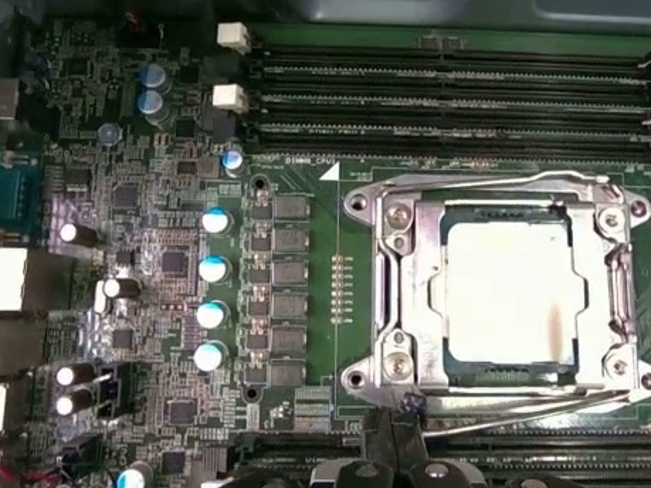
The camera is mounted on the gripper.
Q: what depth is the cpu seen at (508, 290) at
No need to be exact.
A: In camera coordinates, the cpu seen at (508, 290) has a depth of 0.17m.
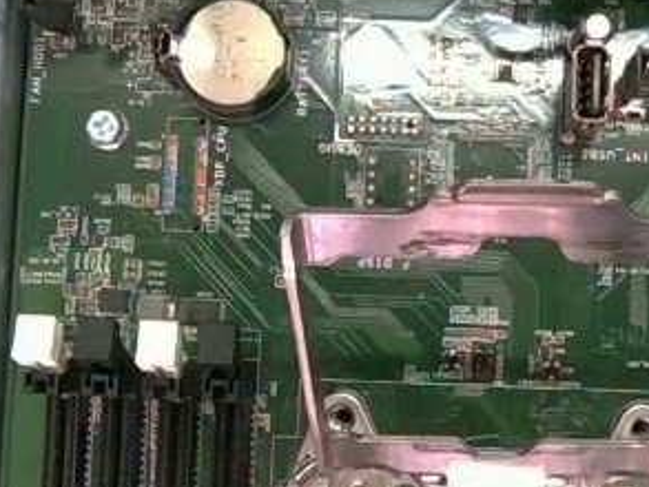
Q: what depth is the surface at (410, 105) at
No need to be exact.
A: In camera coordinates, the surface at (410, 105) has a depth of 0.17m.
